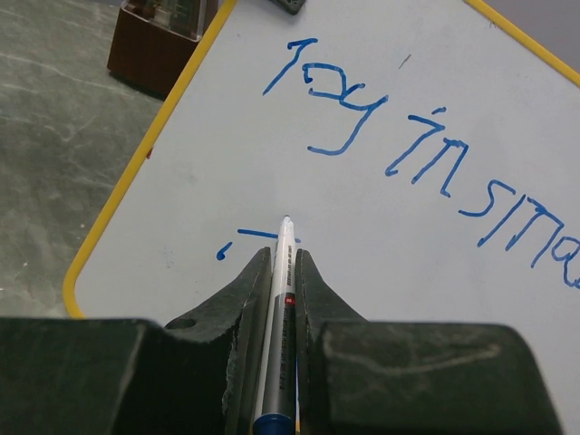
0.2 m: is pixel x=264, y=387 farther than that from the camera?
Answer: nope
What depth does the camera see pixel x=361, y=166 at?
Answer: 0.21 m
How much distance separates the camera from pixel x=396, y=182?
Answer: 0.21 m
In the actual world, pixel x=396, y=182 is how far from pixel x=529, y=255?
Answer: 0.10 m
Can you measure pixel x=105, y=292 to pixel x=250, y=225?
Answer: 0.09 m
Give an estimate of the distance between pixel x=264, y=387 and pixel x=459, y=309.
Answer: 0.17 m
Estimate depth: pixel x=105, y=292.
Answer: 0.19 m
